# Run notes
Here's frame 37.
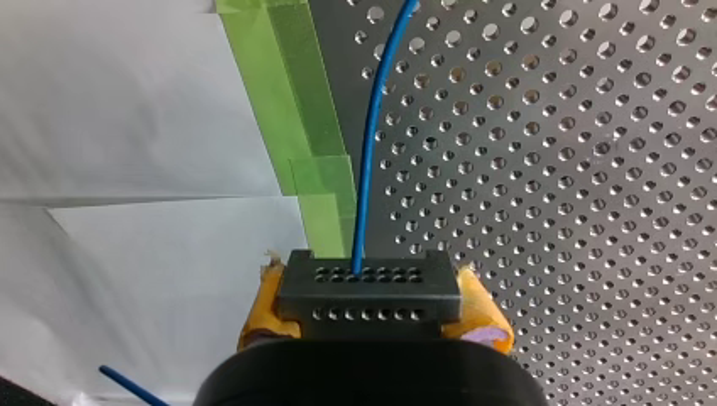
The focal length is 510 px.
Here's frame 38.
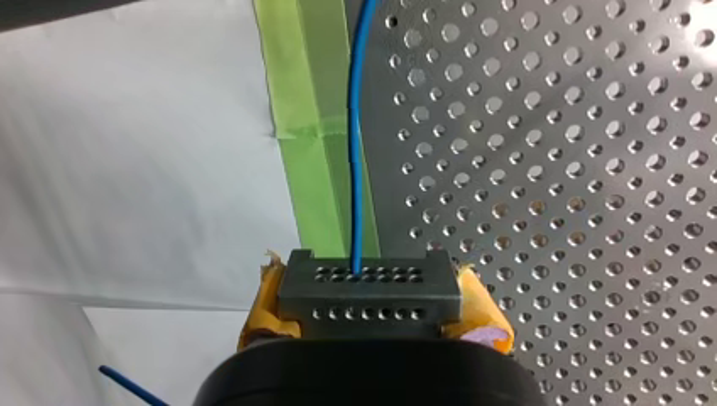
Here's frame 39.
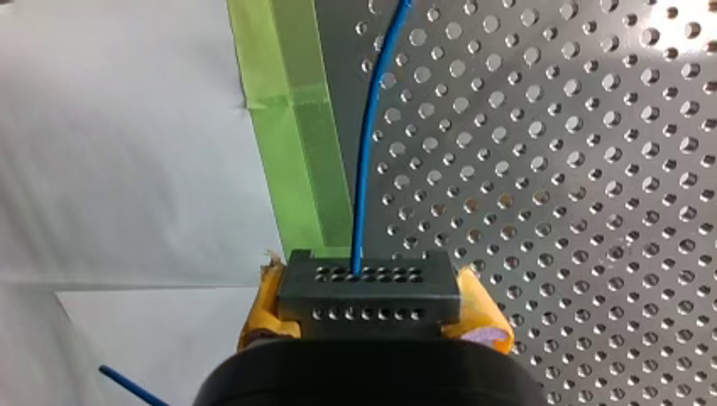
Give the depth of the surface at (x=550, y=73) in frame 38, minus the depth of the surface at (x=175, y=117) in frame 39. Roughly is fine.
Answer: -5 cm.
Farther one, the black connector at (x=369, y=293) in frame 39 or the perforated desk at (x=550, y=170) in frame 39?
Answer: The perforated desk.
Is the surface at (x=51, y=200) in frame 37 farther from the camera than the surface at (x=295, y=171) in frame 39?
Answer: Yes.
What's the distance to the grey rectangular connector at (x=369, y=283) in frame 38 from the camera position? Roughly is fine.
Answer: Approx. 12 cm.
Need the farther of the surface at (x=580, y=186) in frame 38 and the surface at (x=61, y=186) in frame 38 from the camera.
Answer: The surface at (x=61, y=186) in frame 38.
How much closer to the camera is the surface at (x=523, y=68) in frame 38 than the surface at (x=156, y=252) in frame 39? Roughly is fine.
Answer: 9 cm.
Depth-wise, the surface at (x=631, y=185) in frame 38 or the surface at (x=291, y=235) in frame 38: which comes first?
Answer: The surface at (x=631, y=185) in frame 38.
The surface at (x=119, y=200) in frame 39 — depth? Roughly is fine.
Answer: Approx. 35 cm.
